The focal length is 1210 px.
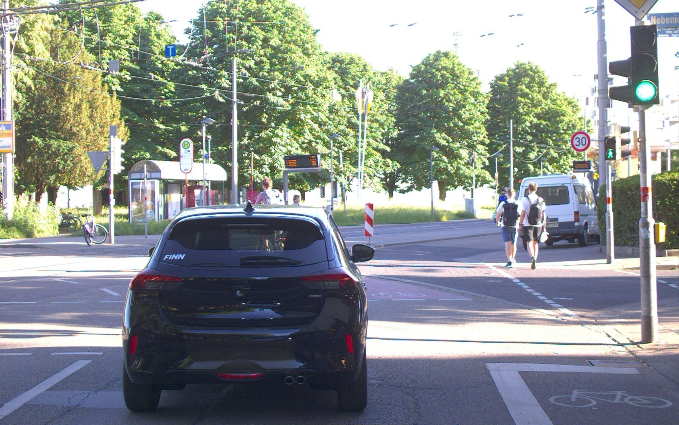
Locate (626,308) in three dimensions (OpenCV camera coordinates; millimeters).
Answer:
(4032, 1388, 16905)

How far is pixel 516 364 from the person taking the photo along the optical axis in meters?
11.1

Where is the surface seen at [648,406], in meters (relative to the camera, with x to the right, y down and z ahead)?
(2.30, 1.45, 8.95)

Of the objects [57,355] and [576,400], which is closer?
[576,400]

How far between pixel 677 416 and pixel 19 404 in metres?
4.71

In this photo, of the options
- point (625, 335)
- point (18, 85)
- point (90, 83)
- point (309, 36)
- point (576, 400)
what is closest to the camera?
point (576, 400)

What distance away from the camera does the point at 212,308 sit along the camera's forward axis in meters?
7.95

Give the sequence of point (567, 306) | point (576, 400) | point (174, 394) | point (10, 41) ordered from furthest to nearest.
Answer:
point (10, 41) > point (567, 306) > point (576, 400) > point (174, 394)

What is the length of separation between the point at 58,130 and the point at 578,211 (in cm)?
2799

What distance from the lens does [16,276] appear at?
74.7ft

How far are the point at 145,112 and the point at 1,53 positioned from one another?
1752cm

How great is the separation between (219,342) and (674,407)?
139 inches

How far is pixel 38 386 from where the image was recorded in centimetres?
959

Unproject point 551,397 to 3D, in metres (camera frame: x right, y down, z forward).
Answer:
(1.64, 1.44, 9.27)

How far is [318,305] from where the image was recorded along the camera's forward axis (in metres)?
7.91

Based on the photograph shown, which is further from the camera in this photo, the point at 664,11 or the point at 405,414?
the point at 664,11

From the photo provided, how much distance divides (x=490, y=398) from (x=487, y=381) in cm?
83

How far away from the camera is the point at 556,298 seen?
1836 centimetres

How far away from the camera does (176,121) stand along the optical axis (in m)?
79.6

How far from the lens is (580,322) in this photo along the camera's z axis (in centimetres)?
1493

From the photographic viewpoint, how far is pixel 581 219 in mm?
35974

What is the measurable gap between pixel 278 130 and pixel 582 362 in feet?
187

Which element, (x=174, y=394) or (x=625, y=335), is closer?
(x=174, y=394)
